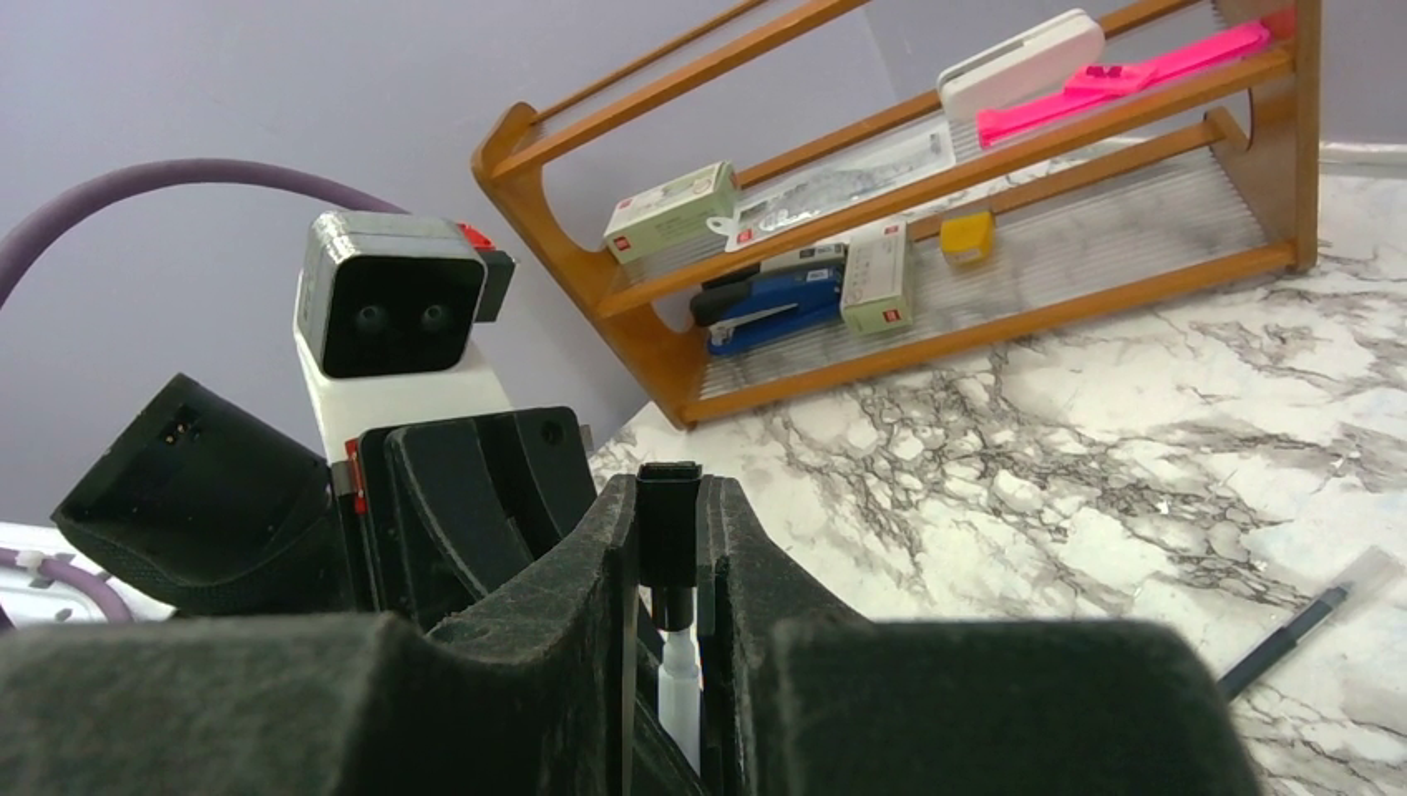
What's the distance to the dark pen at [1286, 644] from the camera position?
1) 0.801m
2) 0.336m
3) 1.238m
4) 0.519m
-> 2)
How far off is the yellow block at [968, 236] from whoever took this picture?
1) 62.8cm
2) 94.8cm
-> 1)
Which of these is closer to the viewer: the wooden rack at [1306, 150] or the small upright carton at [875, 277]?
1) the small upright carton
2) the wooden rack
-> 2)
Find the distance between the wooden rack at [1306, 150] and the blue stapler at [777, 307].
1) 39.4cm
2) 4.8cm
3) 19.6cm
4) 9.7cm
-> 1)
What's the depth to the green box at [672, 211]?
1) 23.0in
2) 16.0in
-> 1)
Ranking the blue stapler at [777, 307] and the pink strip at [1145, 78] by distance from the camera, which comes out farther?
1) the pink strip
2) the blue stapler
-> 2)
